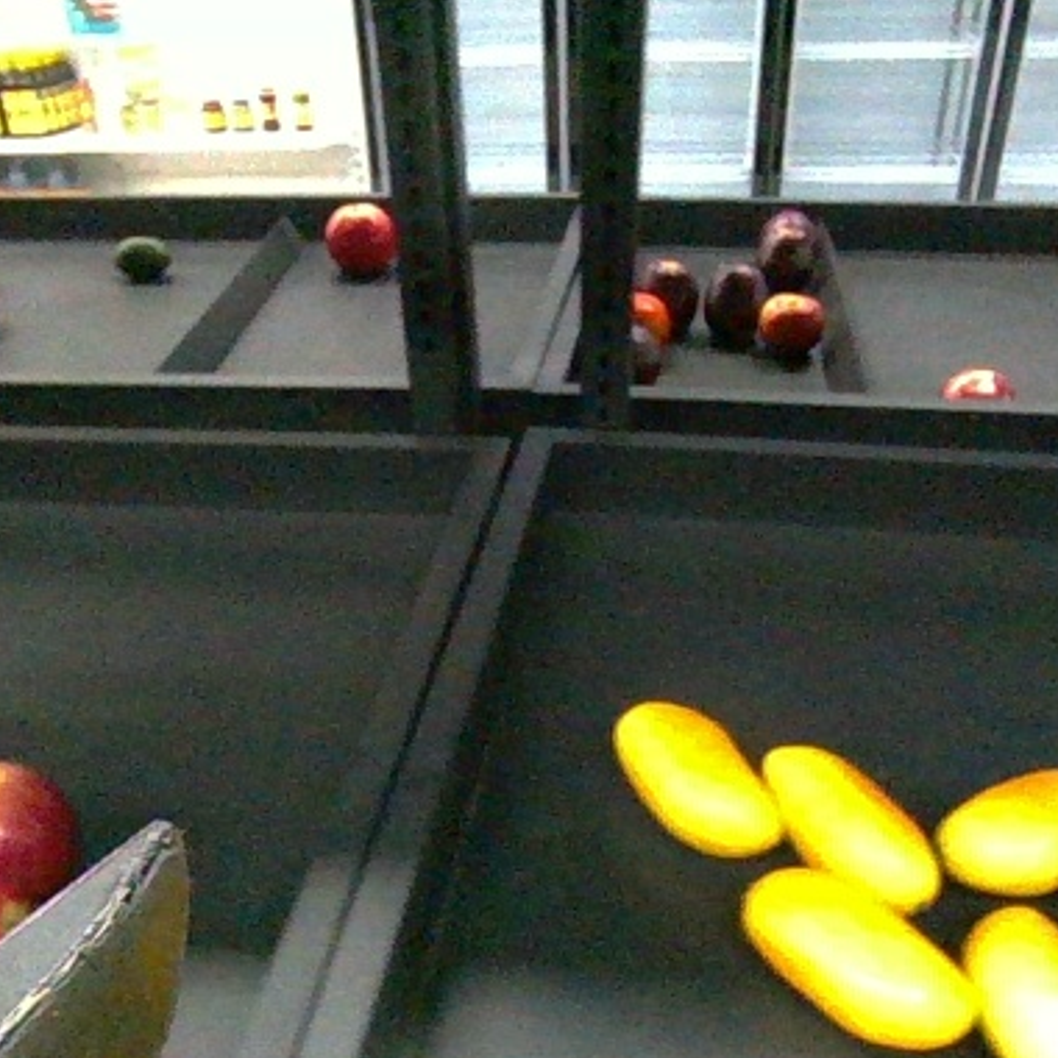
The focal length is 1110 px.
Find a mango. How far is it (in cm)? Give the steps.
Position in the image: (689, 769)
Opposite edges: (640, 704), (749, 856)
Size in the image = √((749 − 640)² + (856 − 704)²) = 187 px
True size ≈ 11.3 cm
Distance from the camera = focal length × true size / size in the image = 1110 × 11.3 / 187 = 67.1 cm
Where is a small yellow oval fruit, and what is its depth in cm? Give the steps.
Position in the image: (847, 950)
Opposite edges: (762, 879), (953, 1041)
Size in the image = √((953 − 762)² + (1041 − 879)²) = 250 px
True size ≈ 11.5 cm
Distance from the camera = focal length × true size / size in the image = 1110 × 11.5 / 250 = 51.1 cm
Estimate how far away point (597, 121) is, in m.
0.789
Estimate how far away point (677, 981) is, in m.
0.568
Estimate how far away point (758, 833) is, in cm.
61.6
